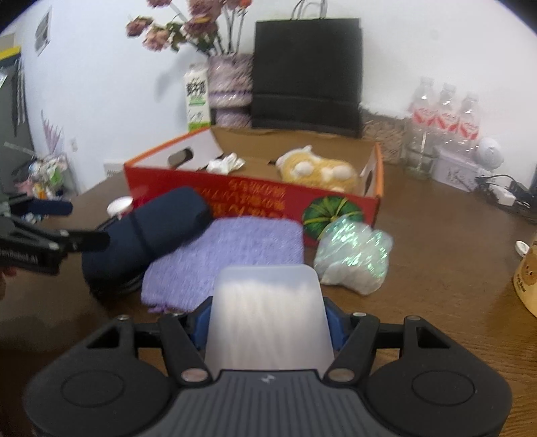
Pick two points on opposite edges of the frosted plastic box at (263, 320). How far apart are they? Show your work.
Actual size ~ 5.4 cm
Endpoints: (209, 320), (327, 320)
Size in the image = 327 - 209 = 118 px
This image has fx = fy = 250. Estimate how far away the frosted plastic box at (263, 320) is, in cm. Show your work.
Depth = focal length * actual size / size in the image = 250 * 5.4 / 118 = 11.4 cm
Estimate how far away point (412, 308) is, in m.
0.192
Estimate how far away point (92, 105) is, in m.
0.908
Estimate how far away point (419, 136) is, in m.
0.431
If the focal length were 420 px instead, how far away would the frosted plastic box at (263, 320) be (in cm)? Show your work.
Depth = focal length * actual size / size in the image = 420 * 5.4 / 118 = 19.2 cm
